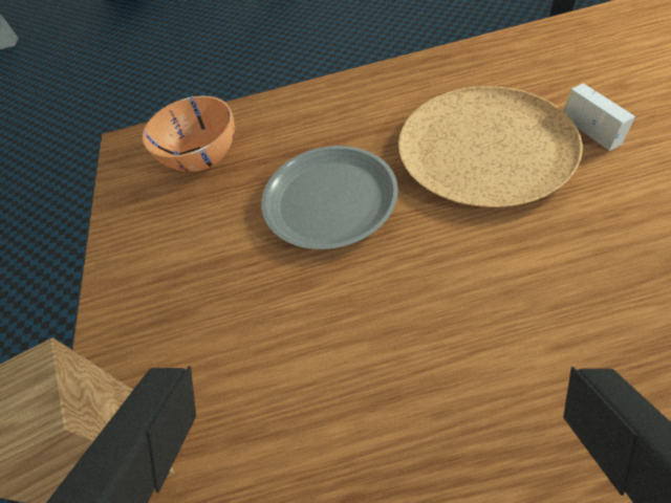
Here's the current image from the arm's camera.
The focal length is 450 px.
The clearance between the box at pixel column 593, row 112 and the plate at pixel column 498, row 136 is 0.7 cm.
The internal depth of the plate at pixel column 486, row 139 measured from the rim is 1.1 cm.
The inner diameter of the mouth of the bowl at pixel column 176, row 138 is 9.5 cm.
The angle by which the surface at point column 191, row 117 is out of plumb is 26°.
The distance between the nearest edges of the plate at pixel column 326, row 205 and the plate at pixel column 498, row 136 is 1.3 cm.
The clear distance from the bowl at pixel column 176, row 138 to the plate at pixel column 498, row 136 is 17.8 cm.
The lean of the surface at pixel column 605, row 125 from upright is 0°.
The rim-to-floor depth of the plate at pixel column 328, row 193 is 1.0 cm.
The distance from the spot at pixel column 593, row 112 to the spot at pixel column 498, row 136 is 8.9 cm.
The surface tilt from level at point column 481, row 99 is 22°.
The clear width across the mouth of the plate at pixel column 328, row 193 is 12.7 cm.
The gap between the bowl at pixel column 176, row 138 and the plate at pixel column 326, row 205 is 6.2 cm.
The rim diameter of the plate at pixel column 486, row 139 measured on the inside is 17.2 cm.
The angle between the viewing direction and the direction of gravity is 36°.
